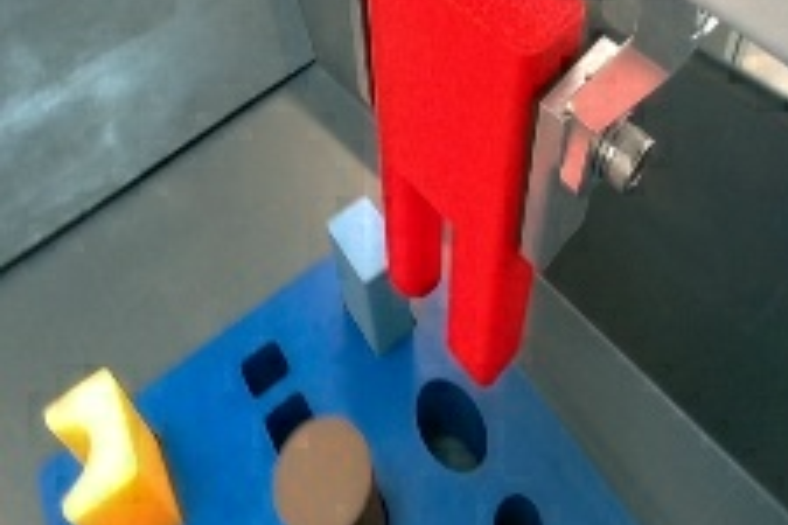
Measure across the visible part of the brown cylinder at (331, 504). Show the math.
True span ≈ 3.8 cm
Edge pixels: (282, 518), (377, 492)
Apparent span = sqrt((377 - 282)^2 + (518 - 492)^2) = 98 px
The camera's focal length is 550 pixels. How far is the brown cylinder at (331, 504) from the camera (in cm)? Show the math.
Distance from the camera = focal length * true span / apparent span = 550 * 3.8 / 98 = 21.3 cm
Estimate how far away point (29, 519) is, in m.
0.32
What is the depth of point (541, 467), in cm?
27.1
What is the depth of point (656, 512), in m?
0.31
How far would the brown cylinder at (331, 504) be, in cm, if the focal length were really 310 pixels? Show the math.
Distance from the camera = focal length * true span / apparent span = 310 * 3.8 / 98 = 12.0 cm
